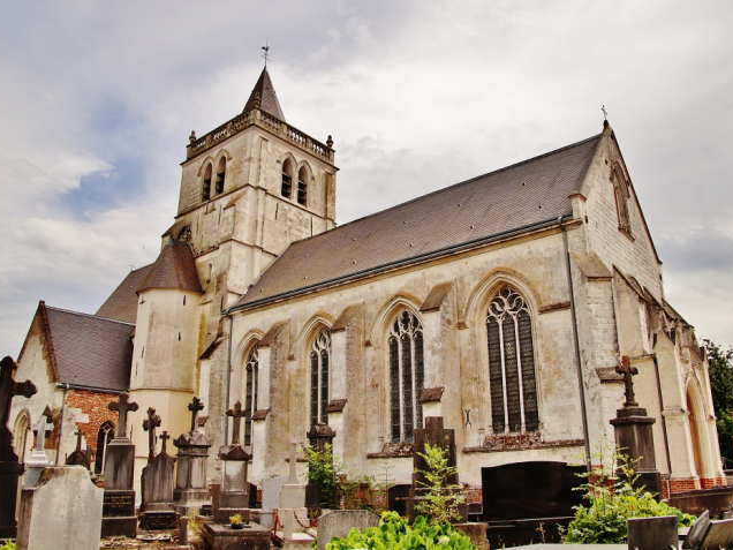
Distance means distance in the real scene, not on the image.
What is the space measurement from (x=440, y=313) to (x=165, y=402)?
41.9 feet

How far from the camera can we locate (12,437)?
8176mm

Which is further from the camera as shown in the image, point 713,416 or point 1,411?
point 713,416

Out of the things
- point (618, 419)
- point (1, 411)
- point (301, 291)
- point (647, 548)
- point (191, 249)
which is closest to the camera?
point (647, 548)

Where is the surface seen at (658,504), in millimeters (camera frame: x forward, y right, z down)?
(8053, 3752, 2945)

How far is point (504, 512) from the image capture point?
9914 mm

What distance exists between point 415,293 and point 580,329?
5.32m

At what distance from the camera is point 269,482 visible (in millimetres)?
14635

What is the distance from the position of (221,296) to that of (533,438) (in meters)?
14.4

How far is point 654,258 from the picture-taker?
67.6 ft

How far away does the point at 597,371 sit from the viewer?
1435cm

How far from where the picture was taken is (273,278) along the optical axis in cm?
2531

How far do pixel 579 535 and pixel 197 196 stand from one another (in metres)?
25.4

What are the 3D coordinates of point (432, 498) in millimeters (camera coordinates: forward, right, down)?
(9451, 995, 3356)

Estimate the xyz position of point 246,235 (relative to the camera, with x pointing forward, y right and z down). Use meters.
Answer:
(26.64, -5.08, -1.65)

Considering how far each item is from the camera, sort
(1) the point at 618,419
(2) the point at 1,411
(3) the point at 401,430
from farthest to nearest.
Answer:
1. (3) the point at 401,430
2. (1) the point at 618,419
3. (2) the point at 1,411

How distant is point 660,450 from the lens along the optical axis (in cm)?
1453

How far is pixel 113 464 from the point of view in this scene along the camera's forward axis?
12.7 metres

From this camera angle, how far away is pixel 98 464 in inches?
917

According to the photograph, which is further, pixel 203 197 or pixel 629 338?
pixel 203 197

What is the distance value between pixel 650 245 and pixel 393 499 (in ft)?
40.5

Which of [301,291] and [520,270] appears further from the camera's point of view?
[301,291]

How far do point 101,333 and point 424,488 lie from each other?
20.6 m
